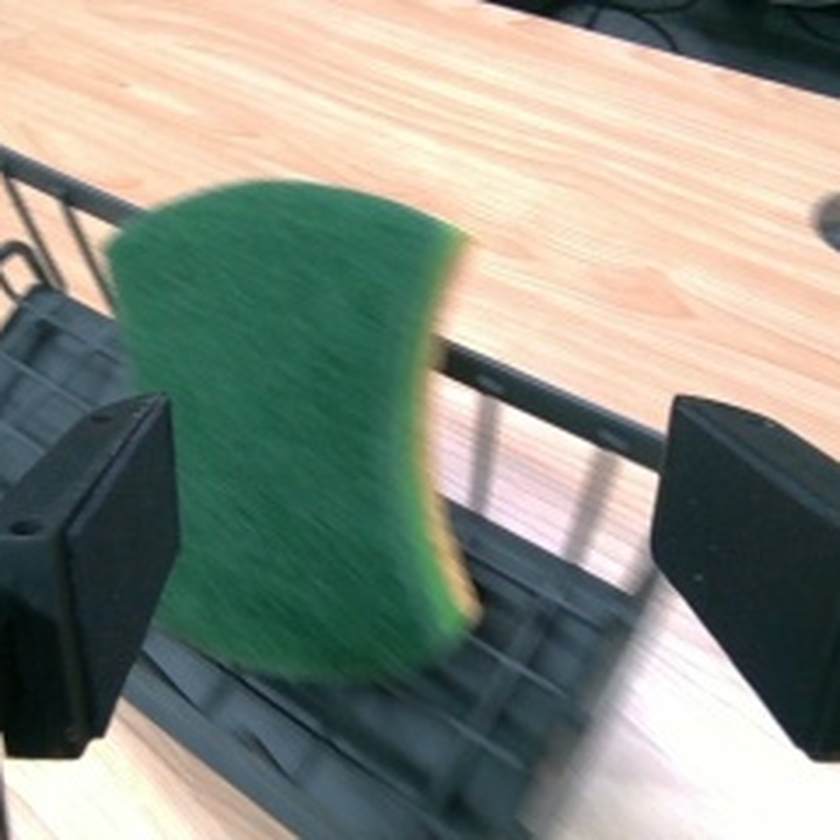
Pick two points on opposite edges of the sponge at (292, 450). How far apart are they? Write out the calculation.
Actual size ~ 10.1 cm
Edge pixels: (282, 179), (301, 679)
Size in the image = sqrt((301 - 282)**2 + (679 - 179)**2) = 500 px
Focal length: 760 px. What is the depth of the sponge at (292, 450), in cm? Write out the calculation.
Depth = focal length * actual size / size in the image = 760 * 10.1 / 500 = 15.4 cm
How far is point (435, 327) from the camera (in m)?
0.15
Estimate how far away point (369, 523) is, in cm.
14.7
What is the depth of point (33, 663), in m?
0.07
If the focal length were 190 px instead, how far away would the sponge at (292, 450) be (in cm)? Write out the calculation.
Depth = focal length * actual size / size in the image = 190 * 10.1 / 500 = 3.8 cm
